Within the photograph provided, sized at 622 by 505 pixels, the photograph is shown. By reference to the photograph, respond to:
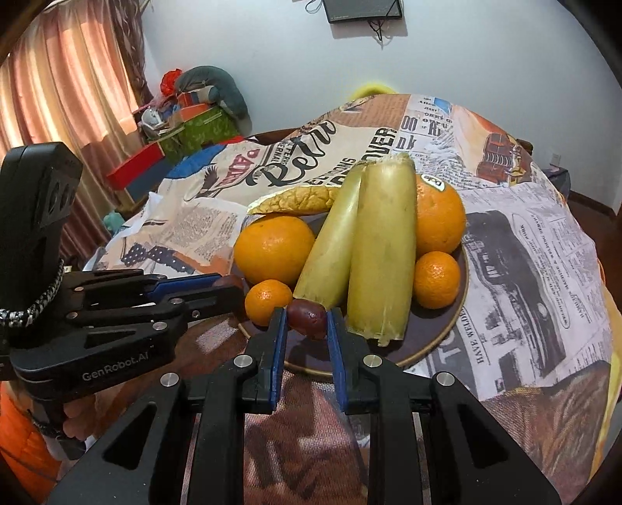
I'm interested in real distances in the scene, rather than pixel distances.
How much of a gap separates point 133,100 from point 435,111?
6.670 ft

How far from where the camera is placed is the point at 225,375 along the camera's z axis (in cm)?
6.9

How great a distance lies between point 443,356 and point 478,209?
0.16 metres

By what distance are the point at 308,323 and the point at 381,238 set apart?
0.06 metres

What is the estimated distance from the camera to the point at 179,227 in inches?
11.09

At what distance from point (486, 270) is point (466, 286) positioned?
1.58 inches

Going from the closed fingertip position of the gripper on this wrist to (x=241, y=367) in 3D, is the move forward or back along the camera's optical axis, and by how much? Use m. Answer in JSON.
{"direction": "back", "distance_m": 0.056}

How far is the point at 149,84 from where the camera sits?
1308 millimetres

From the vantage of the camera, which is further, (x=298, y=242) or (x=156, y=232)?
(x=156, y=232)

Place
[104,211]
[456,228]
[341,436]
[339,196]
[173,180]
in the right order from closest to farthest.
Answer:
[341,436]
[456,228]
[339,196]
[173,180]
[104,211]

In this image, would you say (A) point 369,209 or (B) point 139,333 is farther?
(A) point 369,209

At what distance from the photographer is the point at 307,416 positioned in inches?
4.60

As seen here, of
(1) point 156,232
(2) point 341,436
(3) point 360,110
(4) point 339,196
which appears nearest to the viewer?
(2) point 341,436

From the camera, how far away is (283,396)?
0.13 metres

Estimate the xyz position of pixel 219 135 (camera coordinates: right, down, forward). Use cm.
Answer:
(-56.7, -81.8, 139.3)

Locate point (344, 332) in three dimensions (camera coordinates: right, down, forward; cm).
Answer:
(1.7, 3.1, 9.6)

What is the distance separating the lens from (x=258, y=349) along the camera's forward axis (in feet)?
0.28

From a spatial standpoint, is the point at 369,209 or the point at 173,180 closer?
the point at 369,209

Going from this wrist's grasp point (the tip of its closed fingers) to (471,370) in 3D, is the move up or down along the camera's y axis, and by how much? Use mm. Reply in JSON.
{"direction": "down", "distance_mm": 33}

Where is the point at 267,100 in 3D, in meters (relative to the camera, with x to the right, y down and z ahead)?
(-0.241, -1.046, 1.343)

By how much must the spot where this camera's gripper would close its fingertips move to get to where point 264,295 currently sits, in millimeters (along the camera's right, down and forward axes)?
(-26, -13, 21)

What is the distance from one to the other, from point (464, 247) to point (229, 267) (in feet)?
0.70

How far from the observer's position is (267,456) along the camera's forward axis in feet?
0.33

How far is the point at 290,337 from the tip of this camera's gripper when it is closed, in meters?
0.03

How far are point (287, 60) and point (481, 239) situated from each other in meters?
1.51

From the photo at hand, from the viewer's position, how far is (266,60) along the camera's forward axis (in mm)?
1109

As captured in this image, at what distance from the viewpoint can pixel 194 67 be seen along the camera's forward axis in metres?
1.23
